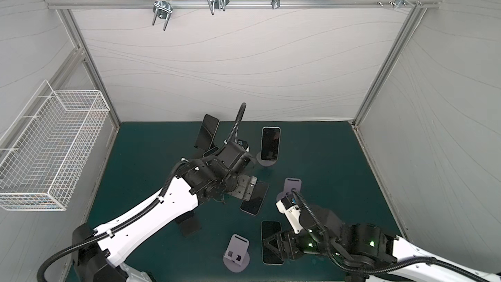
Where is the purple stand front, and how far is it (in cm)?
(236, 258), 78.4 cm
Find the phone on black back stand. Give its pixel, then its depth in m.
(207, 128), 1.387 m
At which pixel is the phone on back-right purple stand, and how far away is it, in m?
(270, 148), 1.033 m
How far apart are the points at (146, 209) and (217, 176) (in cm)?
14.8
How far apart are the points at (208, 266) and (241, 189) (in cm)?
33.3
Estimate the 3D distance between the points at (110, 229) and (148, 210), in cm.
6.5
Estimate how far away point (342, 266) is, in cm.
50.3
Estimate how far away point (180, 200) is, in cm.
49.8
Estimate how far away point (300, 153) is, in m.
1.139
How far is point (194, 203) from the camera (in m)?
0.496
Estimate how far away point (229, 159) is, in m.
0.549
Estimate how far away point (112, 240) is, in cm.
42.0
